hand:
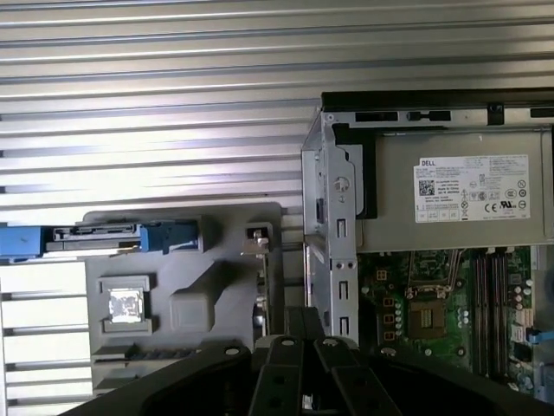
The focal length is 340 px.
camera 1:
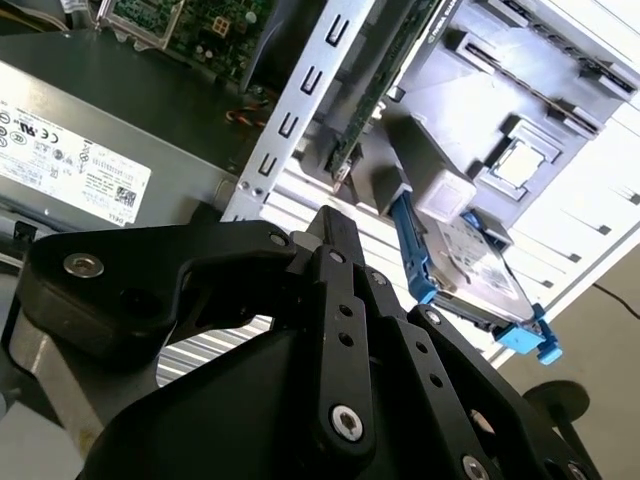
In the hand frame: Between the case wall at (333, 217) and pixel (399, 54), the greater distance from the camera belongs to pixel (399, 54).
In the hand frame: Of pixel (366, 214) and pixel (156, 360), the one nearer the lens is pixel (366, 214).
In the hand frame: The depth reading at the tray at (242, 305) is 37.2 cm.
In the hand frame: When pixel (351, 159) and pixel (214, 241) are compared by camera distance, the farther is pixel (214, 241).
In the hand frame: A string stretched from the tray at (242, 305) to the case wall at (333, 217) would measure 20.4 cm.
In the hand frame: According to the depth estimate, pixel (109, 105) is 37.6 cm from the camera.
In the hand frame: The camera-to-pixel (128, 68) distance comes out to 37.6 cm.
